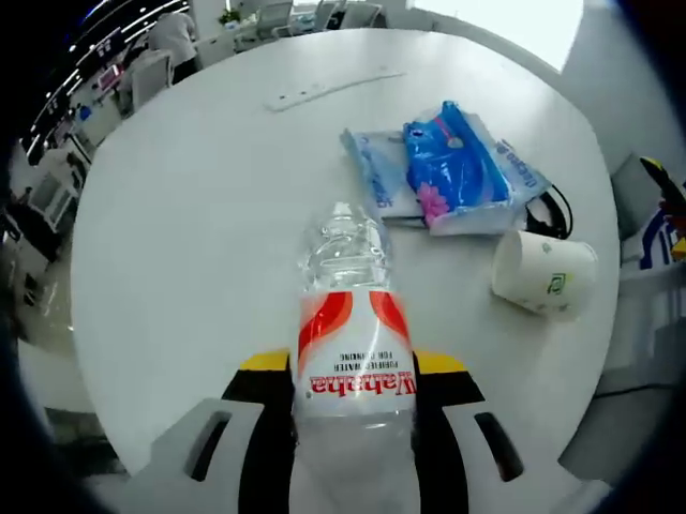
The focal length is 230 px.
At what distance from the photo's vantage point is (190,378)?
0.411 feet

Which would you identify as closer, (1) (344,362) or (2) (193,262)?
(1) (344,362)

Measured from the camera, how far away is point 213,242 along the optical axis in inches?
6.80

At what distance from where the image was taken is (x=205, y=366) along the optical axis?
0.131 metres

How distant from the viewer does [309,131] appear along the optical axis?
0.235 m

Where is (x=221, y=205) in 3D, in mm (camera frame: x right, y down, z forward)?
(-126, -50, 189)

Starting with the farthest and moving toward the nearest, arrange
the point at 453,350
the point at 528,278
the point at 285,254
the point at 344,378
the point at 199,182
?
1. the point at 199,182
2. the point at 285,254
3. the point at 453,350
4. the point at 528,278
5. the point at 344,378

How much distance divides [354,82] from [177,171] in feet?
1.016

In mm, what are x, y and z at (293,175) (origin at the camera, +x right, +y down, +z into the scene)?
(-56, -79, 205)

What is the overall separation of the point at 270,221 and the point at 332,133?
0.132 m

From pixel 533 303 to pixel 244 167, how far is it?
294mm

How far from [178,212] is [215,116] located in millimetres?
202

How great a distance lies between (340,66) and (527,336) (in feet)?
1.752

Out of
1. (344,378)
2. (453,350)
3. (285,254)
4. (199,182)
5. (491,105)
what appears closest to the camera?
(344,378)

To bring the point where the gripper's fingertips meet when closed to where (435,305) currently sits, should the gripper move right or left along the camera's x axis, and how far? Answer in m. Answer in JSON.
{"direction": "right", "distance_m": 0.065}

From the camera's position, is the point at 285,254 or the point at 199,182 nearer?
the point at 285,254

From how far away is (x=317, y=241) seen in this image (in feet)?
0.376

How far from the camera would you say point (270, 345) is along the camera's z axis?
14.2 cm

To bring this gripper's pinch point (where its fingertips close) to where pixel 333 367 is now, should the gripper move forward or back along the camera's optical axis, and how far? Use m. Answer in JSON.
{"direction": "back", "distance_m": 0.055}

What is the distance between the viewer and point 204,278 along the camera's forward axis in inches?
6.27

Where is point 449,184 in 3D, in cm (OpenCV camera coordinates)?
(7.5, -5.5, 15.5)

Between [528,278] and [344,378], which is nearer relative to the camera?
[344,378]

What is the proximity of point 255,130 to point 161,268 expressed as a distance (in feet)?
0.658

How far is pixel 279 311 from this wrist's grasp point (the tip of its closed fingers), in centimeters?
5.8

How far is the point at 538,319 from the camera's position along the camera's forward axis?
0.151m

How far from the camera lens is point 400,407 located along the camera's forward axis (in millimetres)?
63

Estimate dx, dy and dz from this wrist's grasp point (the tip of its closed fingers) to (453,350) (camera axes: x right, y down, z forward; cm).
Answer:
(7.7, 1.8, 1.9)
